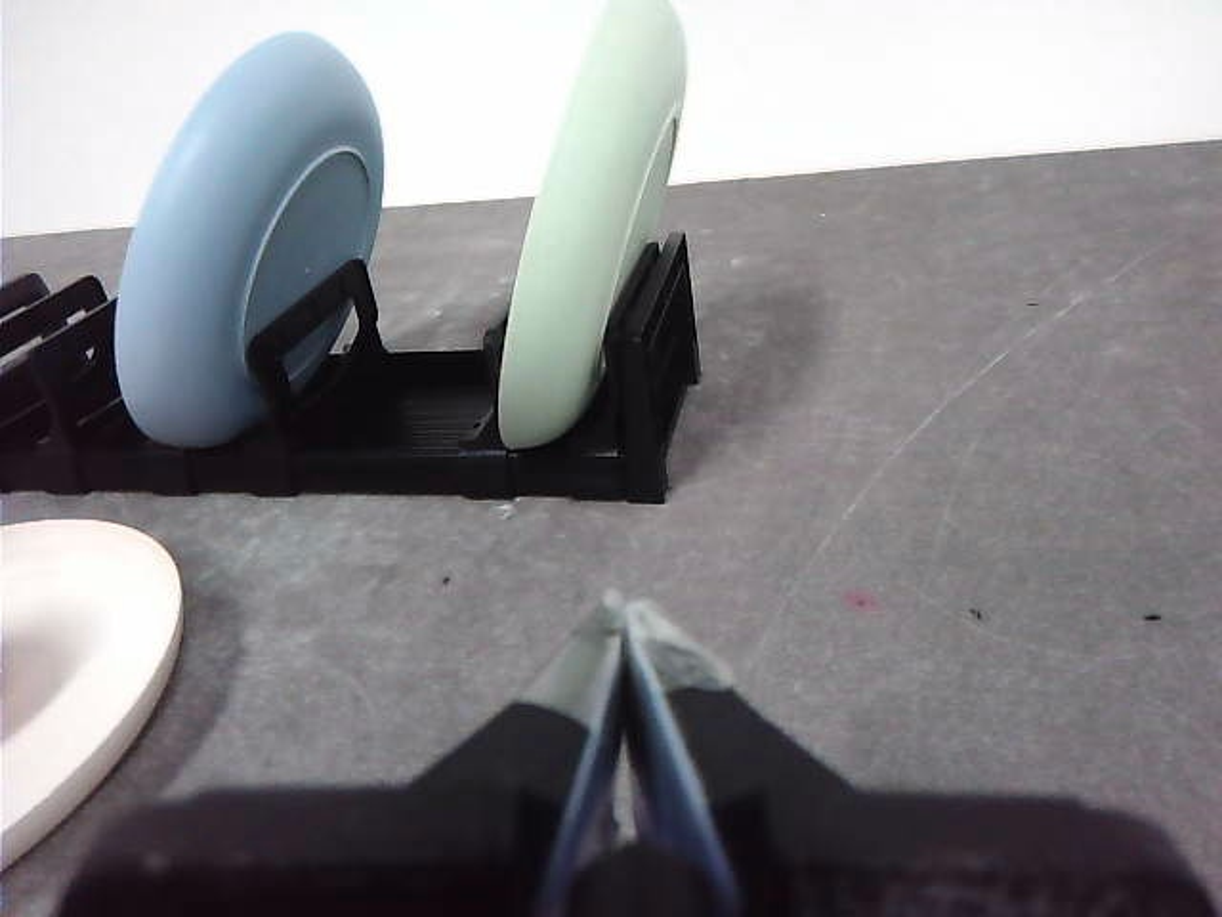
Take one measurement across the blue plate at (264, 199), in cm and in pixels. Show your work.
Physical size ≈ 17.8 cm
Opposite edges: (130, 410), (355, 71)
Size in the image = √((355 − 130)² + (410 − 71)²) = 407 px
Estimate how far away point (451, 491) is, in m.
0.392
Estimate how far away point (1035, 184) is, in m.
0.625
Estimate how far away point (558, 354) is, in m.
0.303
